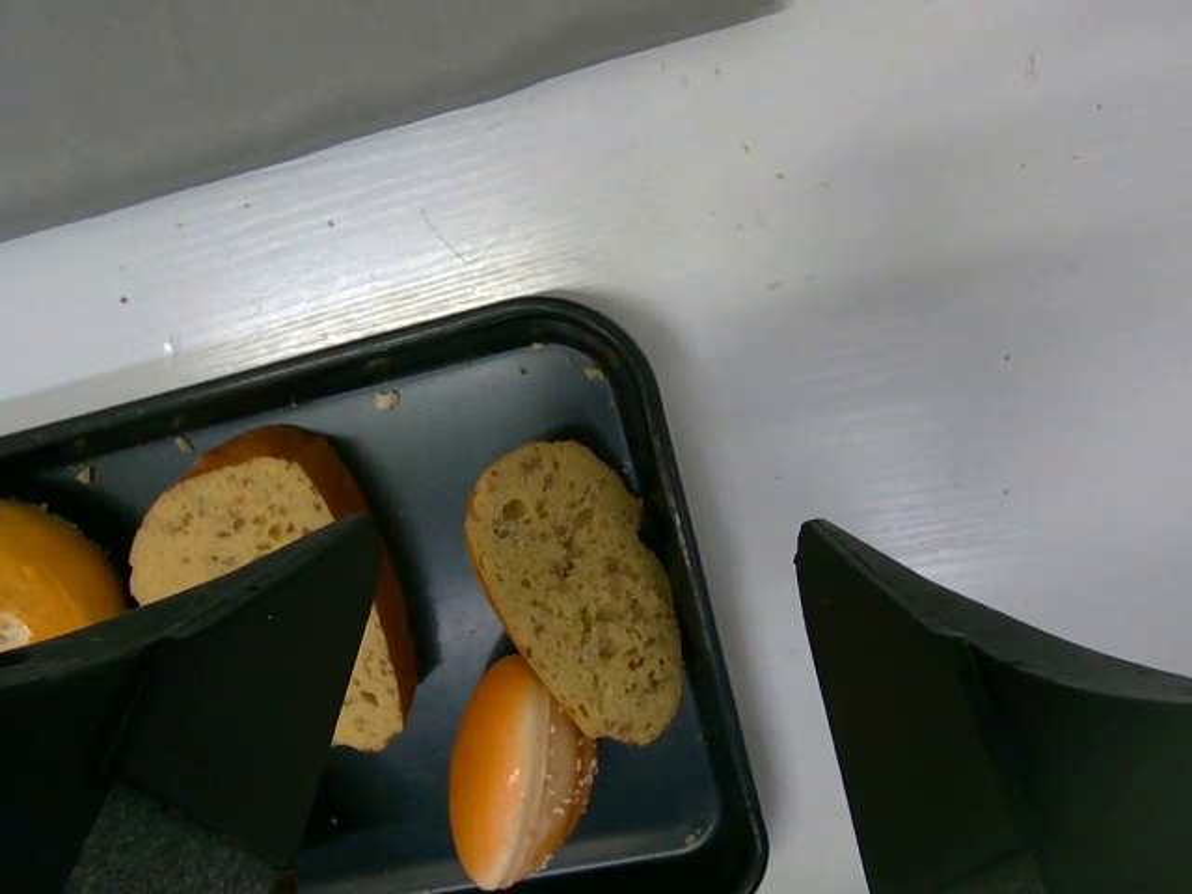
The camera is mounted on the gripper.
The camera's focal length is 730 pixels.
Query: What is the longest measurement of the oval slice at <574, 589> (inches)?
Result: About 4 inches.
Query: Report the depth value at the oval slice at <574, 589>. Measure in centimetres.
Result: About 23 centimetres.
